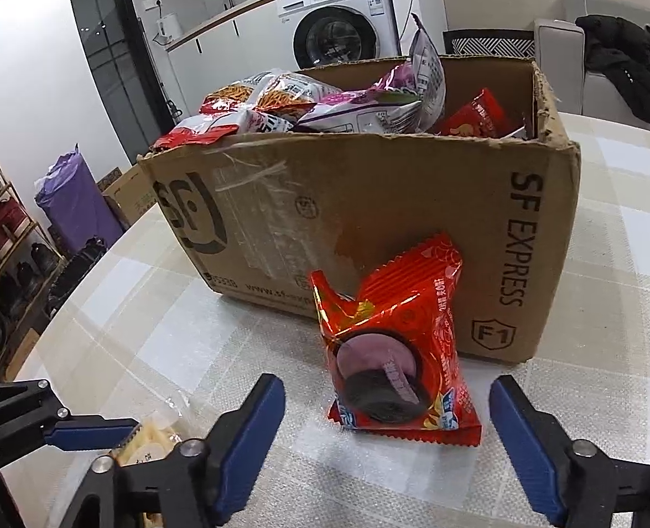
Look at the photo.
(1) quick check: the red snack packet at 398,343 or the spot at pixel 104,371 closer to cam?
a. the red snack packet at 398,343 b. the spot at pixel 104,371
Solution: a. the red snack packet at 398,343
